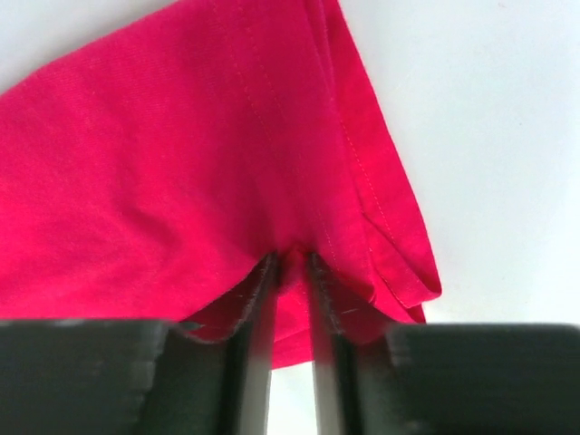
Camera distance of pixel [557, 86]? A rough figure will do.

Around 4 inches

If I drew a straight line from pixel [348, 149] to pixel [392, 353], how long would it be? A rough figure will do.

Around 3 inches

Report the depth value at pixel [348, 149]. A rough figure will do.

Around 5 inches

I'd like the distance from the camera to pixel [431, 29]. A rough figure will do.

Around 4 inches

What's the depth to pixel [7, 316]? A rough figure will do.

Around 7 inches

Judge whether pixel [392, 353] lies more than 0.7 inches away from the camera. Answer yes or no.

Yes

